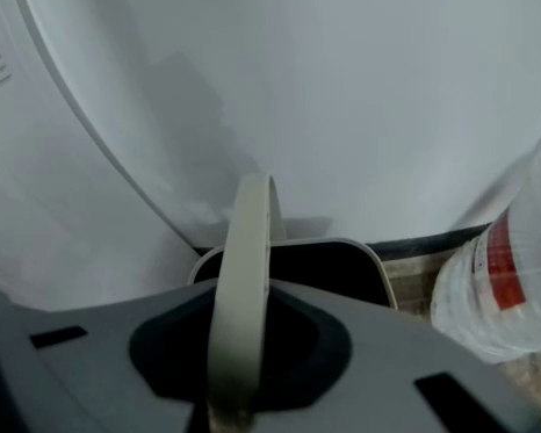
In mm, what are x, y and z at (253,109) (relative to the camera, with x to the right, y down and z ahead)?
(-13, -101, 147)

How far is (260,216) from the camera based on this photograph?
103mm

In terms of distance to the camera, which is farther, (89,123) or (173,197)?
(173,197)

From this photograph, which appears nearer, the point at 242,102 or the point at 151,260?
the point at 242,102

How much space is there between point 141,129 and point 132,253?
19.9cm

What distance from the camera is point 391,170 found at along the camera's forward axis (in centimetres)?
20.5

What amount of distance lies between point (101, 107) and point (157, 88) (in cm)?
8.6

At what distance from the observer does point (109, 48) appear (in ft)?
0.242

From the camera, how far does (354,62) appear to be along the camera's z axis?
109 mm

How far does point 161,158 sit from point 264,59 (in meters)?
0.169

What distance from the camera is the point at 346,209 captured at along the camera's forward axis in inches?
10.78

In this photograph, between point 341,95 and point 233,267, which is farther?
point 341,95

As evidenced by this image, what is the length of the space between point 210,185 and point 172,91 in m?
0.133

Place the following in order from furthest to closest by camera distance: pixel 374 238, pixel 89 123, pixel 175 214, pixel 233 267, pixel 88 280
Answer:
1. pixel 374 238
2. pixel 175 214
3. pixel 88 280
4. pixel 89 123
5. pixel 233 267

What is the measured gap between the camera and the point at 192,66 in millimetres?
108

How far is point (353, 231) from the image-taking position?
330 mm

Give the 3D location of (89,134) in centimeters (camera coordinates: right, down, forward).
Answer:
(-23.1, -10.1, 13.8)

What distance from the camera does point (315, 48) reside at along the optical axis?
0.334 ft

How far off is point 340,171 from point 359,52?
0.430ft

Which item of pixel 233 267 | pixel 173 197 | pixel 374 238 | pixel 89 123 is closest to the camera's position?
pixel 233 267

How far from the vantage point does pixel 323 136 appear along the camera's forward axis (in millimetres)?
171

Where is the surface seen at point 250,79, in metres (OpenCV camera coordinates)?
(-0.014, -0.117, 0.122)

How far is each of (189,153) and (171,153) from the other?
26 millimetres
